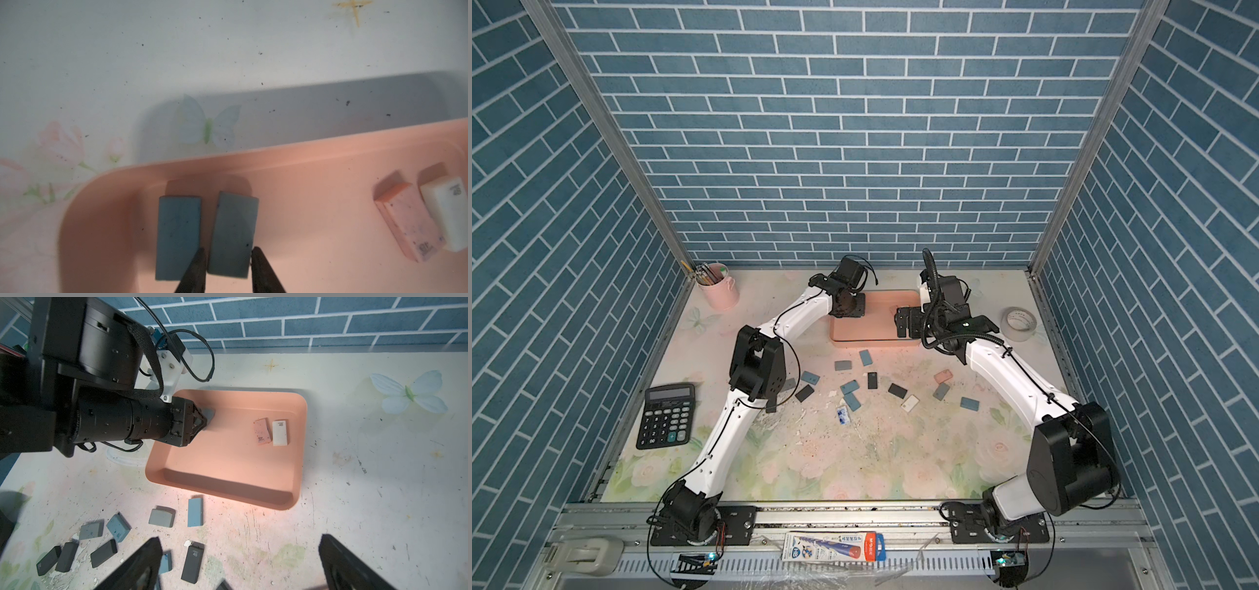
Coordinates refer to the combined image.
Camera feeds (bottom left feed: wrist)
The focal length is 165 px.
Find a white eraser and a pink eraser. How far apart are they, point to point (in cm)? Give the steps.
White eraser: at (279, 432), depth: about 31.0 cm
Pink eraser: at (261, 431), depth: about 32.1 cm
Difference across the image: about 3.3 cm
Depth difference = 32.1 - 31.0 = 1.1 cm
Distance = sqrt(difference across the image^2 + depth difference^2) = sqrt(3.3^2 + 1.1^2) = 3.5 cm
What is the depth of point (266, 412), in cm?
33.8
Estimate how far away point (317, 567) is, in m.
0.23
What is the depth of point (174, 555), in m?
0.28
